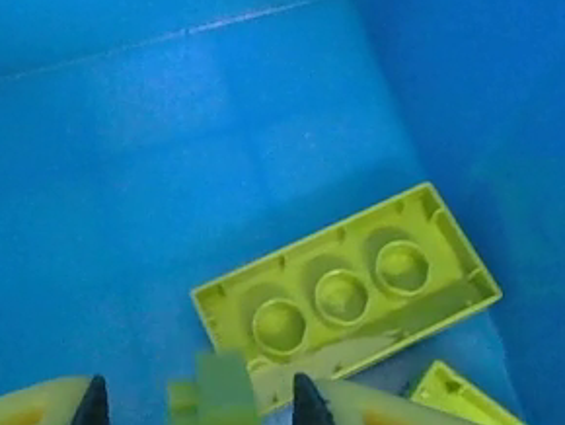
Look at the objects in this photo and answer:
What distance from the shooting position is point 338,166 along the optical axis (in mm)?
204

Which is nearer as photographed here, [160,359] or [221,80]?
[160,359]

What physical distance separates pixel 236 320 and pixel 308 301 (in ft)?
0.056

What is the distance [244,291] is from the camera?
0.179 m

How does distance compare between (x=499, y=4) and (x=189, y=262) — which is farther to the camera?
(x=189, y=262)

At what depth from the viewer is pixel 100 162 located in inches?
7.99

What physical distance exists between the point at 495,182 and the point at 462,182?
0.015 metres

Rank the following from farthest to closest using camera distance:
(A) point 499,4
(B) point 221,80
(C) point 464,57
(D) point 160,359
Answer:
1. (B) point 221,80
2. (D) point 160,359
3. (C) point 464,57
4. (A) point 499,4

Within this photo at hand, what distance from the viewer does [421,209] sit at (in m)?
0.188

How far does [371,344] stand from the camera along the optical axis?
0.178 m

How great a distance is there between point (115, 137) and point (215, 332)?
0.064 metres

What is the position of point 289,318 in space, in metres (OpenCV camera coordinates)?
(0.001, 0.024, 0.178)

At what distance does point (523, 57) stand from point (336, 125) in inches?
2.90

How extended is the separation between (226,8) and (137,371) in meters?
0.102

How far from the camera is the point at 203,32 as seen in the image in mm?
216

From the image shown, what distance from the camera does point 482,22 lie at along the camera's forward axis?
0.500 ft

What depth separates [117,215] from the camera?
0.651ft

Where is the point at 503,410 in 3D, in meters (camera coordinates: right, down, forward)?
(0.047, 0.042, 0.174)

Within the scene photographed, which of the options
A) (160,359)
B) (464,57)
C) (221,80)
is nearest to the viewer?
(464,57)

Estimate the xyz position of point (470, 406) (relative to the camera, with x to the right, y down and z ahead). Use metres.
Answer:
(0.040, 0.041, 0.174)

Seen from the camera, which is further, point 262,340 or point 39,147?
point 39,147

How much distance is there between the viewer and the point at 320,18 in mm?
219

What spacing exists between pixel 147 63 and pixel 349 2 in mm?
61
